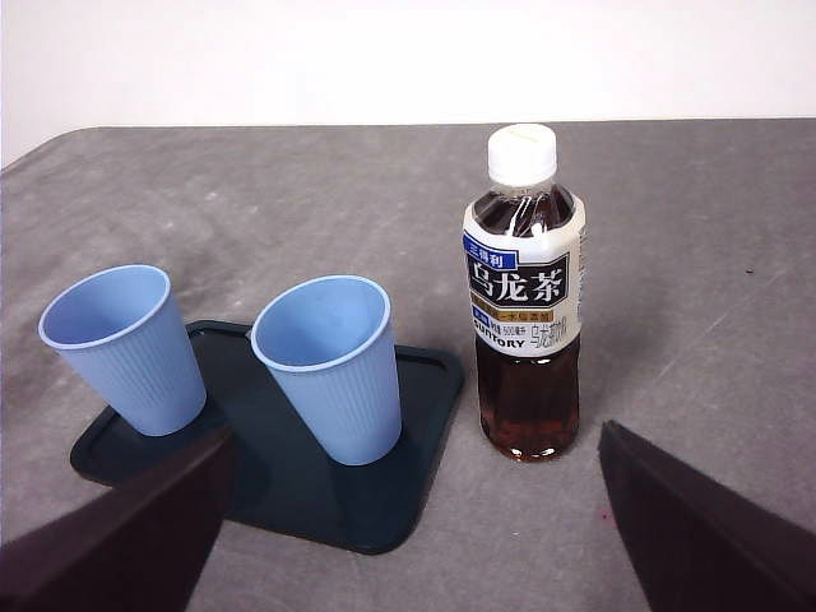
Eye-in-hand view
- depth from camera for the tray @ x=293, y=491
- Approximately 37.6 centimeters.
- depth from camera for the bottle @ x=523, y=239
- Approximately 26.3 centimeters.
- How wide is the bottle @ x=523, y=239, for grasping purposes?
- Around 5.5 centimeters across.
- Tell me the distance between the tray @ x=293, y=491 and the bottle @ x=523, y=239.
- Just about 22.9 centimeters.
